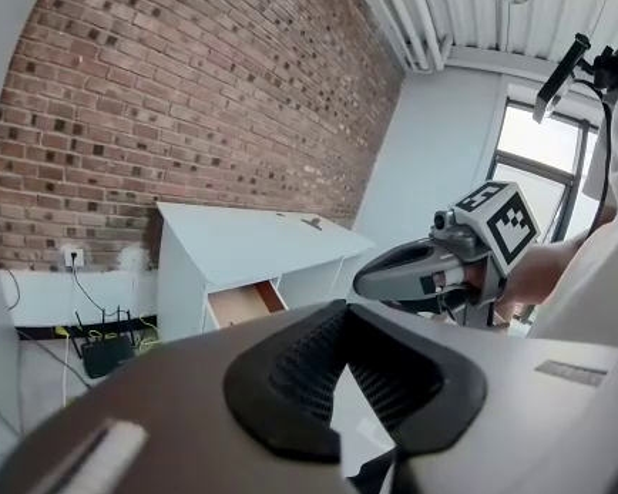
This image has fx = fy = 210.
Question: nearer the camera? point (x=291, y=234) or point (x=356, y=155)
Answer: Point (x=291, y=234), it seems.

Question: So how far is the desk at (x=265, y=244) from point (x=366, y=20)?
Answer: Straight line: 195.4 cm.

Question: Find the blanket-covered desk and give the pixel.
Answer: I can't spot any blanket-covered desk.

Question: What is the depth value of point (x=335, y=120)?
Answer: 149.3 cm.

